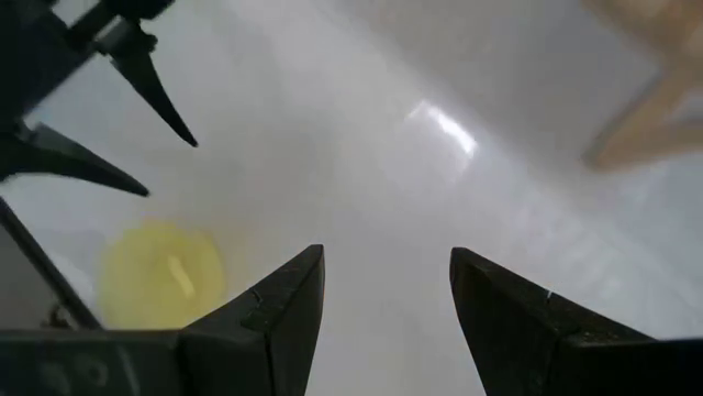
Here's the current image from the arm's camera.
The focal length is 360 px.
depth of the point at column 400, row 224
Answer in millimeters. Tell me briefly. Roughly 344 mm.
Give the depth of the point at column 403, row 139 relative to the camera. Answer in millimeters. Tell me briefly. 346 mm or so.
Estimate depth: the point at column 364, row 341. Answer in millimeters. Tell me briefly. The camera is 347 mm from the point at column 364, row 341.
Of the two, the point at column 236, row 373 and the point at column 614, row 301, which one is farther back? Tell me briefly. The point at column 614, row 301 is the more distant one.
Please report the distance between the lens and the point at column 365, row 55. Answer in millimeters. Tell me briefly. Around 357 mm.
